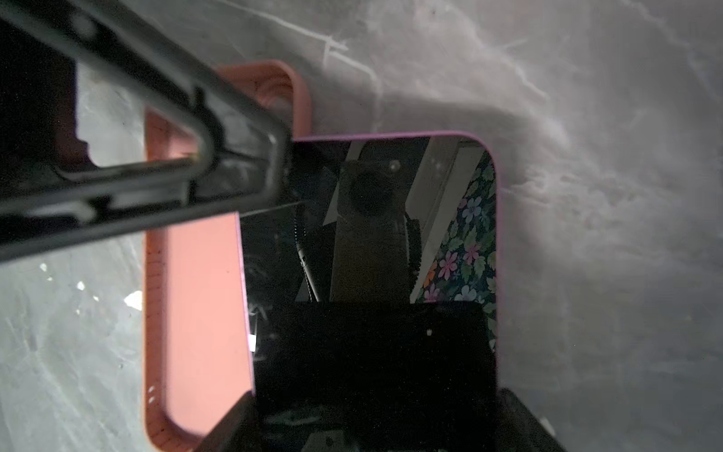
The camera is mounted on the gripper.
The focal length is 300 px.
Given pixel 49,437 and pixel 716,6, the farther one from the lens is pixel 49,437.
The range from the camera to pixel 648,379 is 89 millimeters.
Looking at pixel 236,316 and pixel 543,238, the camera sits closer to pixel 543,238.
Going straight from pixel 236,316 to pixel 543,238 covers 122 millimeters.
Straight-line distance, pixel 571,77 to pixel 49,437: 282 millimeters.
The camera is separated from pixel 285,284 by 88 millimeters.
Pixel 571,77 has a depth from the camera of 96 millimeters.
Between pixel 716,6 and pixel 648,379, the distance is 107 millimeters.
